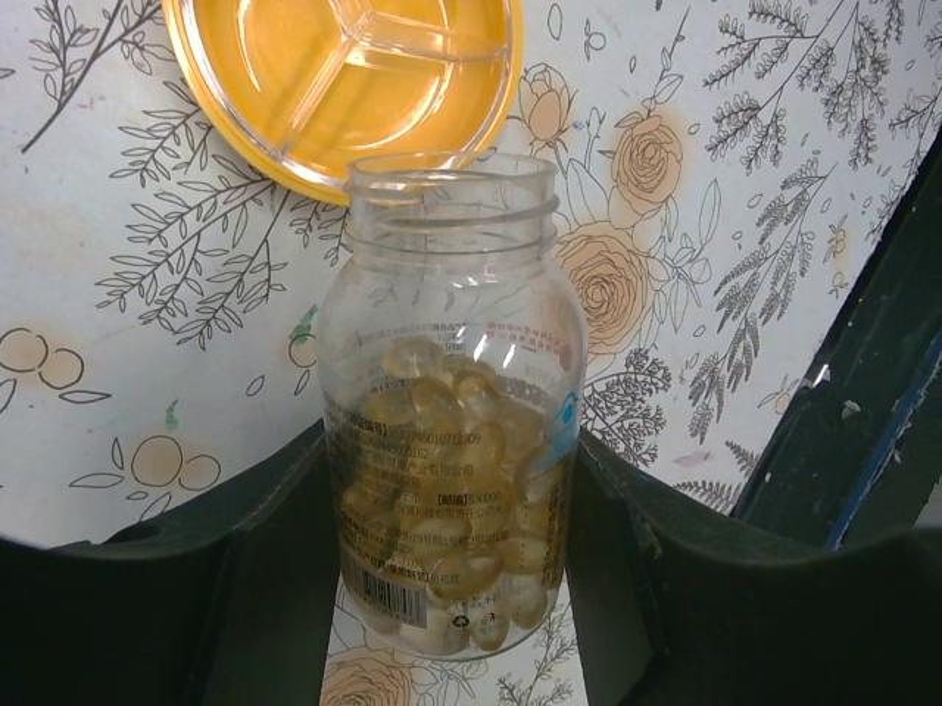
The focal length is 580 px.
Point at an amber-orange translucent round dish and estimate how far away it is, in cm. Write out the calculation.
Position in the image: (312, 87)
Edge pixels: (197, 101), (511, 101)
Apparent span = 511 - 197 = 314 px
Actual span ~ 6.7 cm
Distance from the camera = focal length * actual span / apparent span = 580 * 6.7 / 314 = 12.4 cm
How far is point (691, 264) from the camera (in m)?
0.189
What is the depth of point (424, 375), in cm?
9.6
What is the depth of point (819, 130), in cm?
19.8
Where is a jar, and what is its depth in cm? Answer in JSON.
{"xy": [452, 322], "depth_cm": 9.5}
